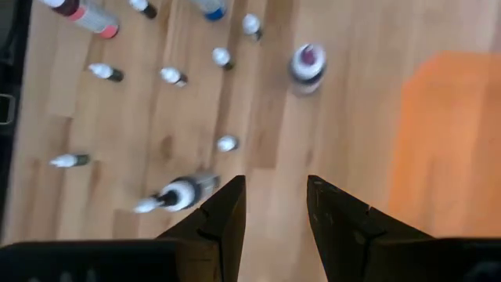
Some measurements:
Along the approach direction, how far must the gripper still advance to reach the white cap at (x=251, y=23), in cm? 22.4 cm
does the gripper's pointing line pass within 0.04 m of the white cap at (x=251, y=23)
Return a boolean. False
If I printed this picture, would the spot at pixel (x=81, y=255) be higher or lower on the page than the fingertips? Lower
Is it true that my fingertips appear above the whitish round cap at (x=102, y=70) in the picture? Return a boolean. False
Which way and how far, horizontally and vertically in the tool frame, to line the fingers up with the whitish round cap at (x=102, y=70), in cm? Left by 20.7 cm / up by 2.8 cm
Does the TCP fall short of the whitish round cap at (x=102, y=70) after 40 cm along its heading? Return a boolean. False
